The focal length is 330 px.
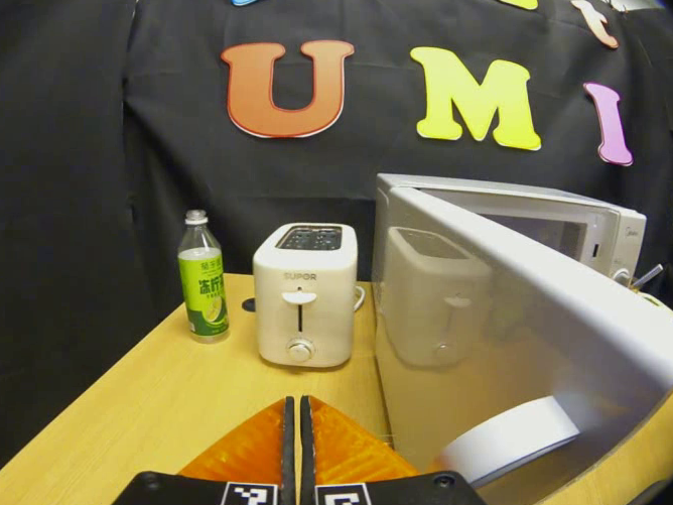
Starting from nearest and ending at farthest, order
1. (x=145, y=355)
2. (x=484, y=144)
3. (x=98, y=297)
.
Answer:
(x=145, y=355) < (x=98, y=297) < (x=484, y=144)

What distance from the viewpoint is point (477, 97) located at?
659mm

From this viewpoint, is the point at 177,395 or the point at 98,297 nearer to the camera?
the point at 177,395

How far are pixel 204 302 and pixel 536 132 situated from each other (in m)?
0.876

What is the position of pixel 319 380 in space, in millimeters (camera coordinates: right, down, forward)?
(-18, 175, 360)

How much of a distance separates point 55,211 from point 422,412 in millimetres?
721

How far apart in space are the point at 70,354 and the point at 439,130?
1.046 meters

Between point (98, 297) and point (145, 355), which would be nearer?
point (145, 355)

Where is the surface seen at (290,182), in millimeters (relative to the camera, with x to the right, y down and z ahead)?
(-99, -175, 690)

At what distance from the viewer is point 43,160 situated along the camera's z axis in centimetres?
41.3

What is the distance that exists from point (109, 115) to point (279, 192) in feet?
1.512

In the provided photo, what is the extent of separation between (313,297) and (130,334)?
2.044 ft

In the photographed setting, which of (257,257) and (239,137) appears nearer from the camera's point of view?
(257,257)

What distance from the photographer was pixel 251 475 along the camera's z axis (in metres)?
0.071

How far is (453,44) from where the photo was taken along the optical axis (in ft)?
2.042

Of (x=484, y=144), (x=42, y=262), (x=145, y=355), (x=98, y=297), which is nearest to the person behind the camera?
(x=145, y=355)

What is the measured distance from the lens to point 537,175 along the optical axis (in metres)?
0.700

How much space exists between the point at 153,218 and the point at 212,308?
432 mm

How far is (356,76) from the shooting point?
64.3 cm

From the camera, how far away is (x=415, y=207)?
267 millimetres

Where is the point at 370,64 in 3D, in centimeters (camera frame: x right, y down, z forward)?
(9.1, -50.3, 63.6)

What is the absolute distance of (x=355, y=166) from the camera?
69.4 centimetres

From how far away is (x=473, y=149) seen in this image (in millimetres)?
691
